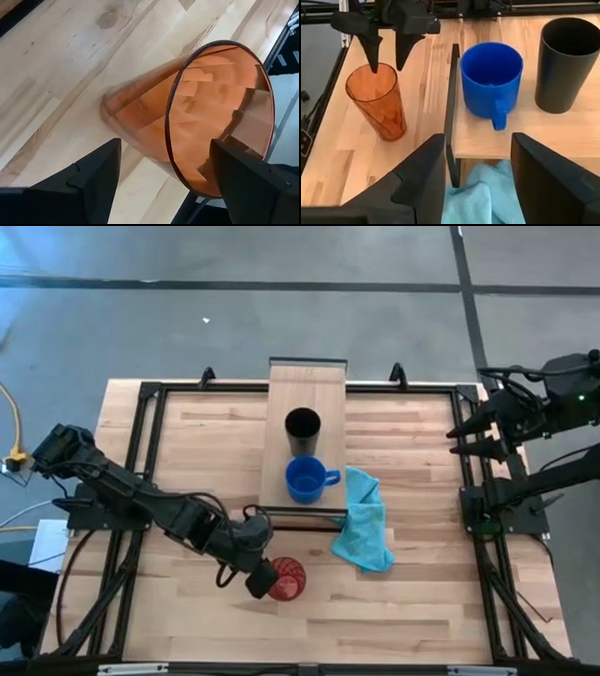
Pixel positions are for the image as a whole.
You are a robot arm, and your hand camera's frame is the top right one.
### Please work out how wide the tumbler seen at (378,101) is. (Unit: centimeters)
Roughly 7.8 centimeters.

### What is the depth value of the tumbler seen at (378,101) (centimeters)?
Roughly 49.7 centimeters.

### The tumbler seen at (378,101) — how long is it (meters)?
Roughly 0.148 meters.

